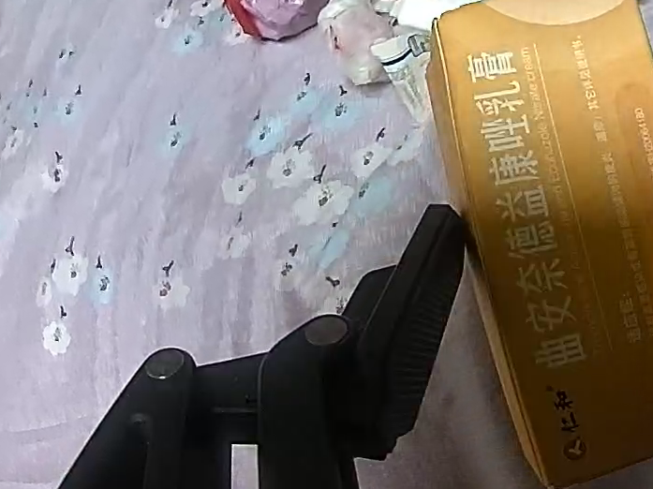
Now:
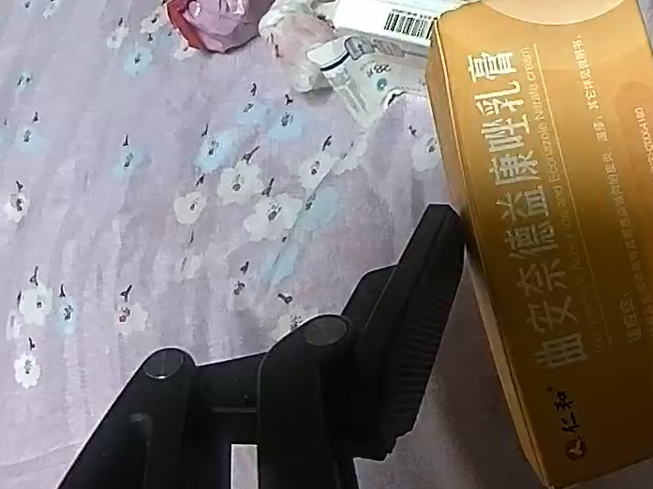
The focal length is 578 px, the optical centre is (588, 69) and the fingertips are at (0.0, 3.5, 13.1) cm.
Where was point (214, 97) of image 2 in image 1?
[267, 83]
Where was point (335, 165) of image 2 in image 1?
[389, 156]
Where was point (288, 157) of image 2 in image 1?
[341, 146]
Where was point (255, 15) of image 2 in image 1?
[313, 6]
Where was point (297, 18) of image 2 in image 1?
[358, 12]
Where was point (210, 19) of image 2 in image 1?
[267, 7]
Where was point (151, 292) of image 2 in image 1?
[194, 268]
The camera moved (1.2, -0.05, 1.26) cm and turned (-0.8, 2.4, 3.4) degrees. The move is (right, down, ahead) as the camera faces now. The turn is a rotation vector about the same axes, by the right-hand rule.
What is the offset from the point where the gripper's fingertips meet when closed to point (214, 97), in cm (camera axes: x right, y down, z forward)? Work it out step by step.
Match in image 1: (267, 83)
Lens distortion: too large to triangulate
Estimated depth ≈ 25.4 cm
Right of the camera ≈ -19.4 cm
Down from the camera ≈ 1.5 cm
From the fingertips = (right, down, depth) − fingertips = (-19.4, 1.5, 25.4) − (0.0, 3.5, 13.1) = (-19.4, -2.0, 12.3) cm
Between the fingers? no
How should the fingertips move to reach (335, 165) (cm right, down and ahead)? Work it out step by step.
Match in image 1: (389, 156)
Lens distortion: too large to triangulate
Estimated depth ≈ 23.1 cm
Right of the camera ≈ -10.9 cm
Down from the camera ≈ 4.2 cm
From the fingertips = (right, down, depth) − fingertips = (-10.9, 4.2, 23.1) − (0.0, 3.5, 13.1) = (-10.9, 0.7, 10.0) cm
Between the fingers? no
